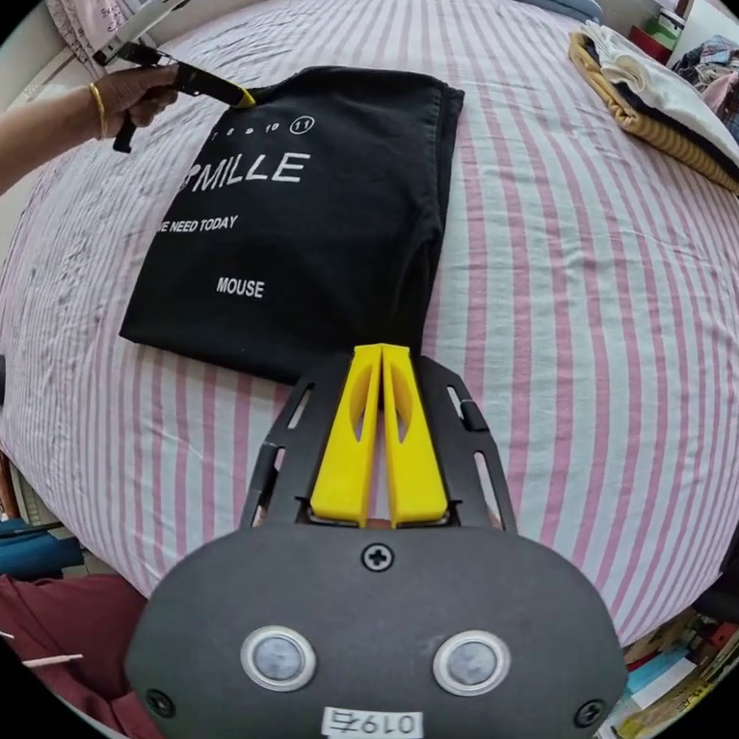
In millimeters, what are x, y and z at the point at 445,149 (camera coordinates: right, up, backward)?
(56, 164, -156)

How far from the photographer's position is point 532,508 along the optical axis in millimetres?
134

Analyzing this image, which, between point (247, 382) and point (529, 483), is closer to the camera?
point (529, 483)

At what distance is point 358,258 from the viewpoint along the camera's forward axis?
0.149 meters

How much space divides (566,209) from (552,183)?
24 millimetres

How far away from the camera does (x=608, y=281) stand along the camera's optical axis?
0.438ft

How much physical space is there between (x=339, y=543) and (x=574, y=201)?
0.801 ft

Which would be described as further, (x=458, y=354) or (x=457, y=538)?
(x=458, y=354)

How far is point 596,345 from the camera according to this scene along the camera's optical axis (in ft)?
0.439

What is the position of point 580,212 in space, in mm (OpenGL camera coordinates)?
(157, 114, -140)

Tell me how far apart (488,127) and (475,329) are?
0.179 m

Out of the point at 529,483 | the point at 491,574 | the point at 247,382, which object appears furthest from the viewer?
the point at 247,382

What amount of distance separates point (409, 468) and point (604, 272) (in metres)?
0.188

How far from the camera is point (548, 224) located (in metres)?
0.144

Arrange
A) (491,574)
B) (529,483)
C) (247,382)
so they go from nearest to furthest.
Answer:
(491,574), (529,483), (247,382)

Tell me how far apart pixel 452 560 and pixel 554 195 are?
22.7cm

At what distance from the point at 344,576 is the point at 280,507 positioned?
25 mm

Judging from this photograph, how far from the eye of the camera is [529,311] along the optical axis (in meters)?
0.144

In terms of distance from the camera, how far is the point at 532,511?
0.439 ft

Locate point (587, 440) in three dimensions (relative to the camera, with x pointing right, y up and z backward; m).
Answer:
(0.134, -0.047, -0.131)

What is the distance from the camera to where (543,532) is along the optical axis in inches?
5.20

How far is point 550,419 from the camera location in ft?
0.447
